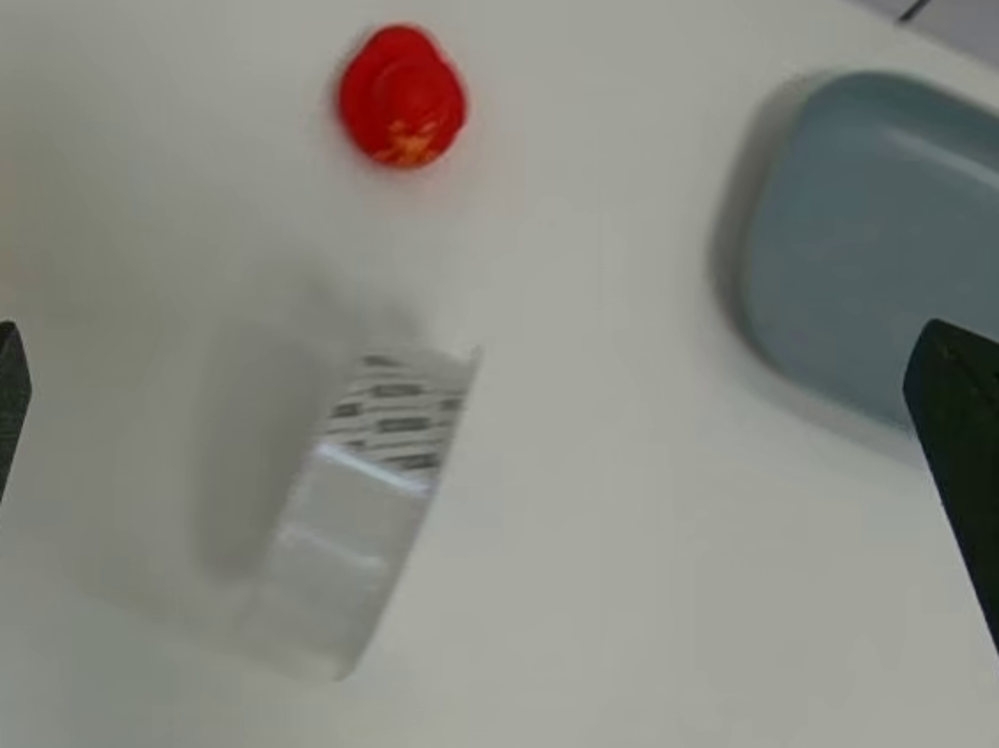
Q1. Tell me how wide the red toy is. [meters] Roughly is fine.
A1. Around 0.04 m

